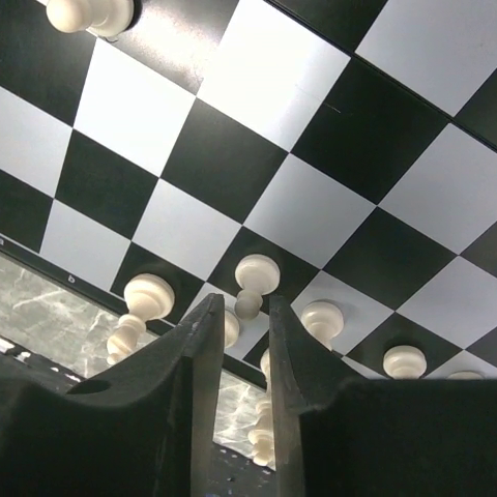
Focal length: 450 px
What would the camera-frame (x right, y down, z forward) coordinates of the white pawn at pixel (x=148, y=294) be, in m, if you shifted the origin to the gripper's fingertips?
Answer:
(-0.037, 0.000, 0.022)
